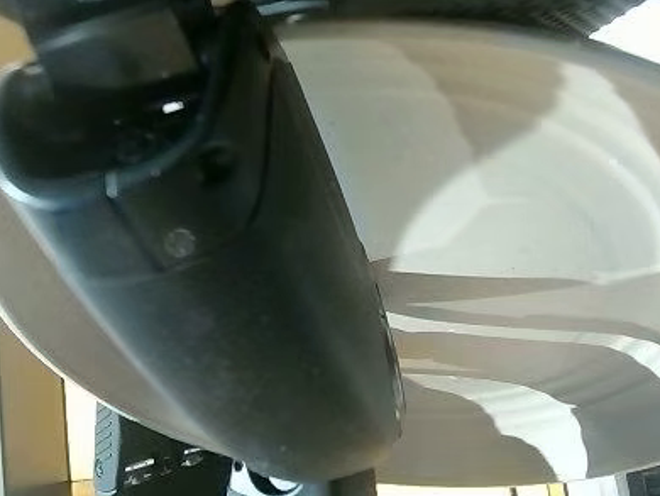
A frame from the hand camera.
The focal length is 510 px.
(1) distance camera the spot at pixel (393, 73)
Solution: Roughly 8.1 cm from the viewpoint.
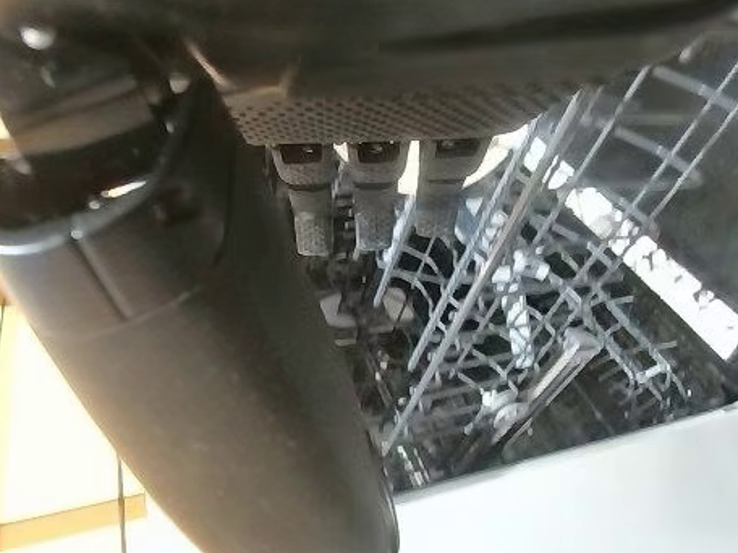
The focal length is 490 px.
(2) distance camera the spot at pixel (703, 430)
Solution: Roughly 51.0 cm from the viewpoint.
